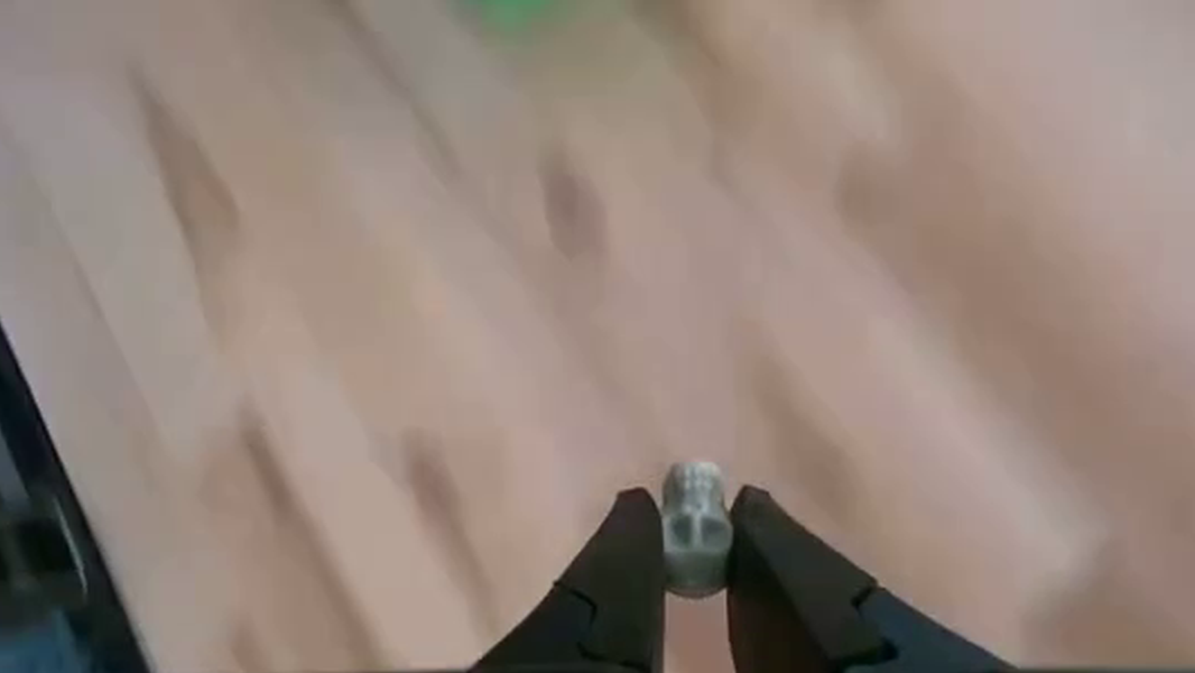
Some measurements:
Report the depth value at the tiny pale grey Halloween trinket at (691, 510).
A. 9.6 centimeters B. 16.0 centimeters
A.
